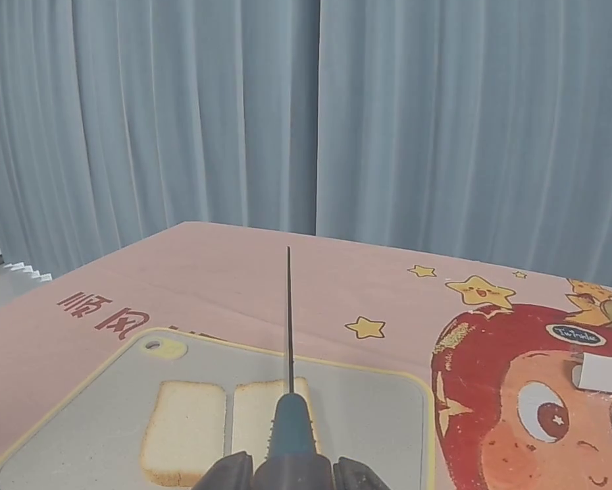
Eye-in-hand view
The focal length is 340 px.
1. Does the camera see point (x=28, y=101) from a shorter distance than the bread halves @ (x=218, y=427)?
no
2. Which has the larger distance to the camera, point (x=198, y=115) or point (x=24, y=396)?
point (x=198, y=115)
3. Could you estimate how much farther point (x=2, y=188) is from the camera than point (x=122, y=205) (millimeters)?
471
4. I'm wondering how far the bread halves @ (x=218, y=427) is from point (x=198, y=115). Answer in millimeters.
1151
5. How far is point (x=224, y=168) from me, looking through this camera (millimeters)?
1180
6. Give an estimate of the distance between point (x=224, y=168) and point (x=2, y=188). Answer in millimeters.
2015
